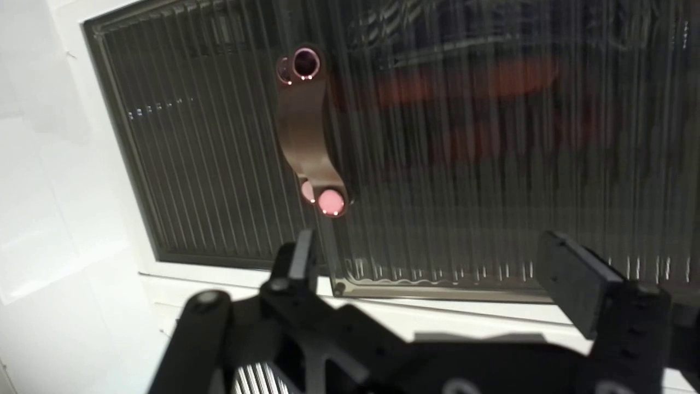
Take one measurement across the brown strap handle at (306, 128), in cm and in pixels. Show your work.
True span ≈ 10.1 cm
Edges: (293, 50), (320, 211)
Apparent span = √((320 - 293)² + (211 - 50)²) = 163 px
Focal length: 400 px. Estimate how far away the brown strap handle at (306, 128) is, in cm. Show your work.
Depth = focal length · true span / apparent span = 400 · 10.1 / 163 = 24.8 cm
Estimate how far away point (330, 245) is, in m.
0.290
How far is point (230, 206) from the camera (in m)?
0.307
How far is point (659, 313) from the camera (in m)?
0.101
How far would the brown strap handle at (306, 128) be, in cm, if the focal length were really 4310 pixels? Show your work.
Depth = focal length · true span / apparent span = 4310 · 10.1 / 163 = 267.1 cm
